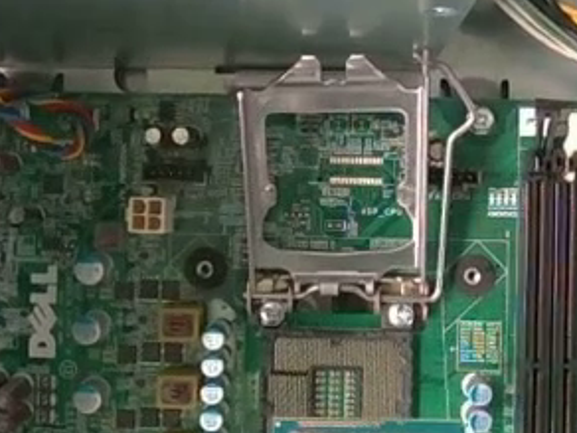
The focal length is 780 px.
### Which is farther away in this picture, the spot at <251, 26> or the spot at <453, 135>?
The spot at <453, 135>.

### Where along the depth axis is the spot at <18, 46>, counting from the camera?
198 mm.

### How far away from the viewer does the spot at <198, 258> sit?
222 mm.

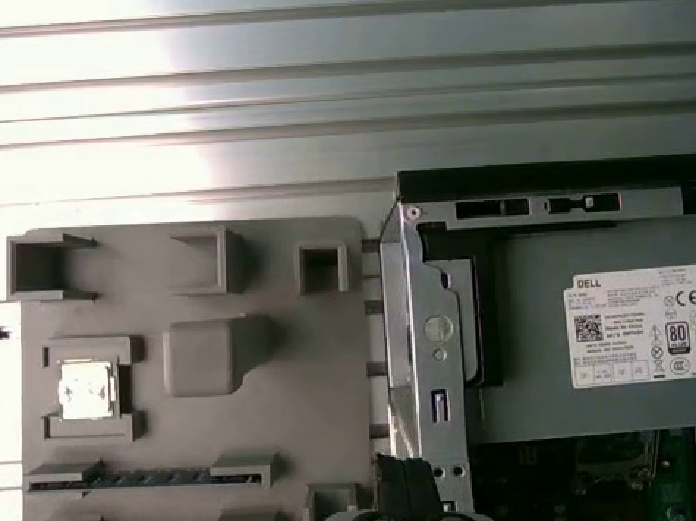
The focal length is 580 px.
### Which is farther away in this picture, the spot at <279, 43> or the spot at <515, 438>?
The spot at <279, 43>.

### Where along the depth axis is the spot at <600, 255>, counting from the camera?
217 mm.

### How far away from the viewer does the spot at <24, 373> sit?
370 mm.

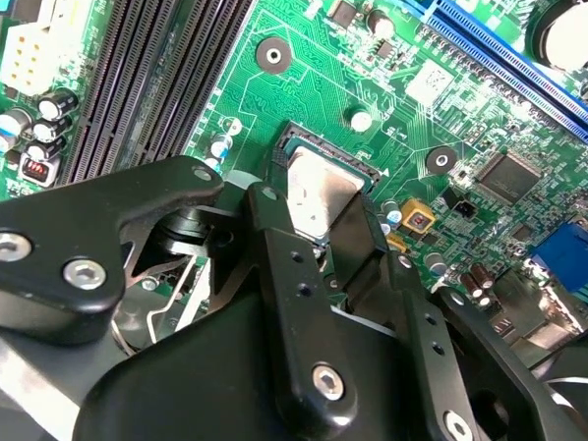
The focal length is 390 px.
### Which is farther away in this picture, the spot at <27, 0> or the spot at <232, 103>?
The spot at <232, 103>.

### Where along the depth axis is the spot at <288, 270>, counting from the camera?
85 mm.

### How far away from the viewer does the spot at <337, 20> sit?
122 mm.

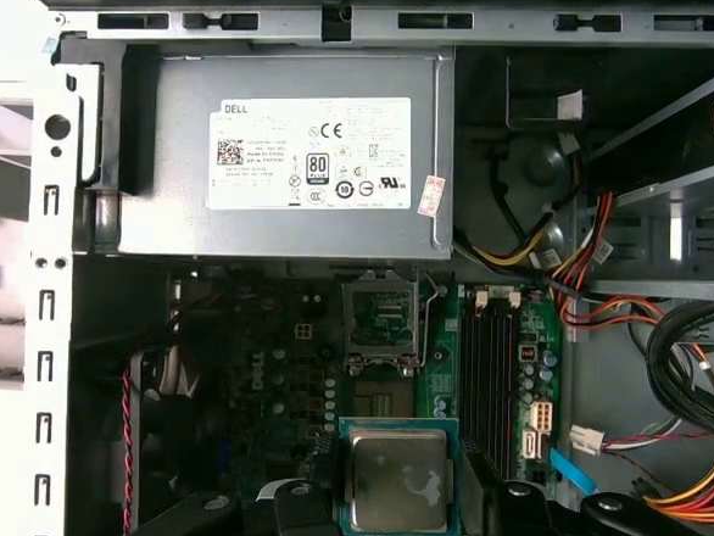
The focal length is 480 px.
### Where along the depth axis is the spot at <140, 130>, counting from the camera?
189 mm.

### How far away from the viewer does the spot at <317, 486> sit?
108 mm.

